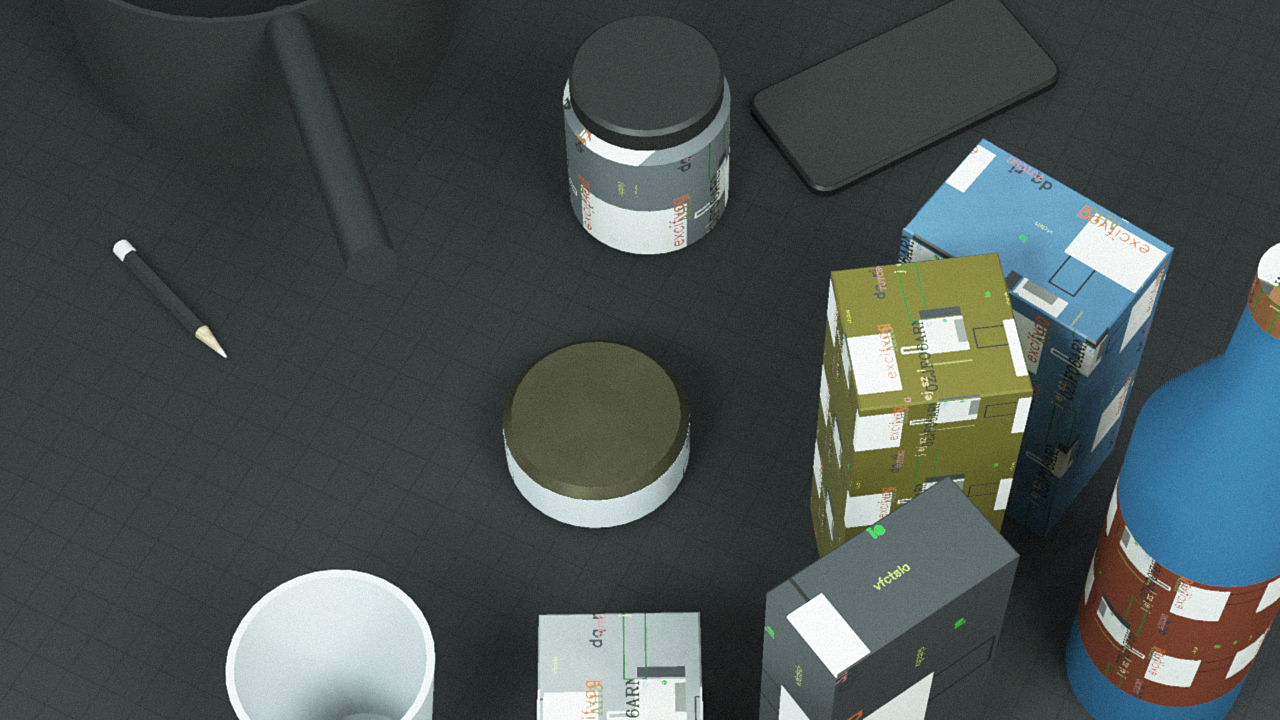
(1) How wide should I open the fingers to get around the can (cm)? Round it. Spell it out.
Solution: Eight centimetres
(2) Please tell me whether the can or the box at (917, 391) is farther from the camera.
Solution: The can
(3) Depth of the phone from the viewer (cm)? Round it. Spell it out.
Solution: One hundred nineteen centimetres
